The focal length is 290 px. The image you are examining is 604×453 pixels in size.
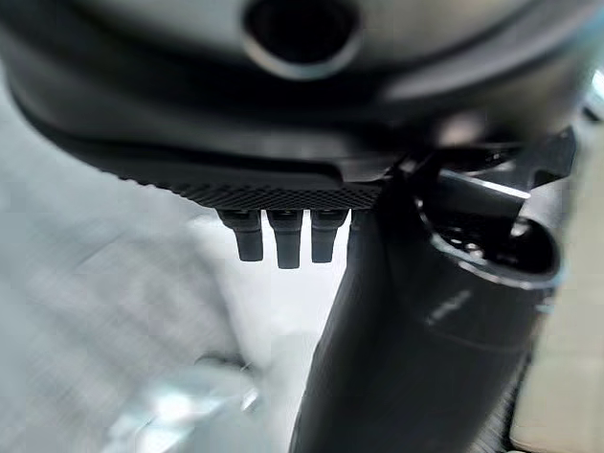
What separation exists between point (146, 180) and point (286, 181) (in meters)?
0.032

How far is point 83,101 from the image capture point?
5.3 cm

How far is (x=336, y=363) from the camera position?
0.079m

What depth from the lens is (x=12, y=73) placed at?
0.169 feet

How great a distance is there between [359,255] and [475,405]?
0.142 ft

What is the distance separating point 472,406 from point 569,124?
6.7cm

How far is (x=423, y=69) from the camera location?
47 mm

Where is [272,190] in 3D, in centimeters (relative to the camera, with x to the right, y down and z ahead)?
(-0.8, -0.9, 7.6)

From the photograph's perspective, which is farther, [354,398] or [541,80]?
[354,398]

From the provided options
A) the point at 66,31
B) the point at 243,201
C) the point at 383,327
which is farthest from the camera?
the point at 243,201

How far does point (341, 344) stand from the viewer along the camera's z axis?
0.077 meters

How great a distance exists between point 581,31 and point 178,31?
2.34 inches

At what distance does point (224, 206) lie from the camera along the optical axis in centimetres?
9.4

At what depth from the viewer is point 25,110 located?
0.190 feet

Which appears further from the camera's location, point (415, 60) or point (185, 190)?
point (185, 190)

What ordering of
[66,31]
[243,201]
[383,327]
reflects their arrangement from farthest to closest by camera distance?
[243,201] > [383,327] > [66,31]

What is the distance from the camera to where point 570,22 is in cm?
4.0

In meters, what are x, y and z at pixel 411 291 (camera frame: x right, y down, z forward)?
(0.023, 0.014, 0.059)

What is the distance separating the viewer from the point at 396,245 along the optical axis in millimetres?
62

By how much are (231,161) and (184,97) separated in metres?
0.015

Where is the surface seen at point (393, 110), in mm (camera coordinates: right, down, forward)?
(16, -21, 52)

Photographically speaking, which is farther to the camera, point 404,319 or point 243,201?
point 243,201
